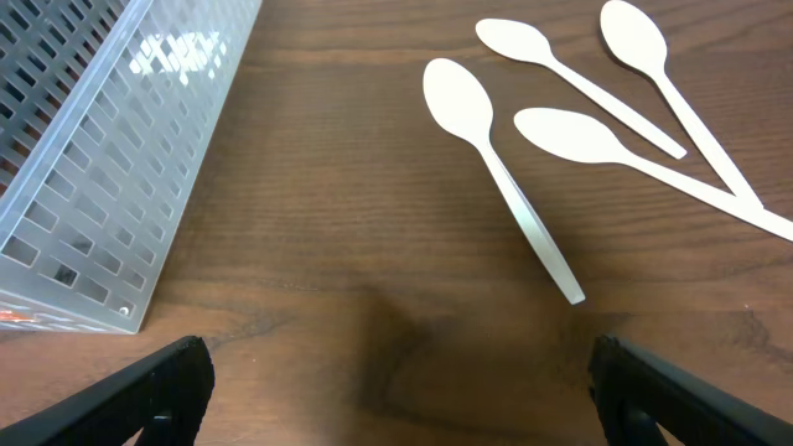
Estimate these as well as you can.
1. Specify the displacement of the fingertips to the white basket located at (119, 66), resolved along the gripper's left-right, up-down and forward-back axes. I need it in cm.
12.2 centimeters left; 6.0 centimeters up; 11.6 centimeters forward
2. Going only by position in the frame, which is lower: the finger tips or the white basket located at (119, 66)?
the finger tips
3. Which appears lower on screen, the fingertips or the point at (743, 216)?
the fingertips
